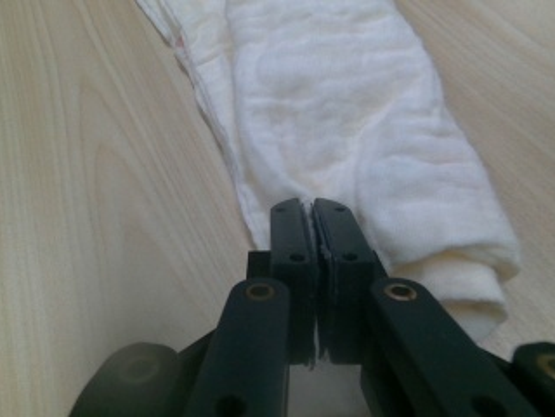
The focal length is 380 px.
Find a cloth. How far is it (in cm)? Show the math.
Pixel: (340, 112)
Edges: (240, 203), (444, 104)
Apparent size = sqrt((444 - 240)^2 + (203 - 104)^2) = 227 px
Real size ≈ 6.7 cm
Depth = focal length * real size / apparent size = 380 * 6.7 / 227 = 11.2 cm
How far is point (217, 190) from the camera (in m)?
0.133
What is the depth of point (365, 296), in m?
0.071
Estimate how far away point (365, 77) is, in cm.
11.4
